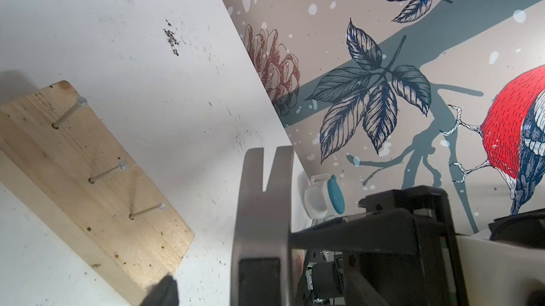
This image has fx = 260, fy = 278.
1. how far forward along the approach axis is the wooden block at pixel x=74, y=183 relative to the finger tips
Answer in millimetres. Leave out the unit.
117
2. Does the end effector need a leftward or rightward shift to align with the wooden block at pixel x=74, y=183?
left
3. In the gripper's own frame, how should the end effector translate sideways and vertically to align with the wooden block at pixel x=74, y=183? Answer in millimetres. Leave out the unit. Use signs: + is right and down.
[-158, 44]
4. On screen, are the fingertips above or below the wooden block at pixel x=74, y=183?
below
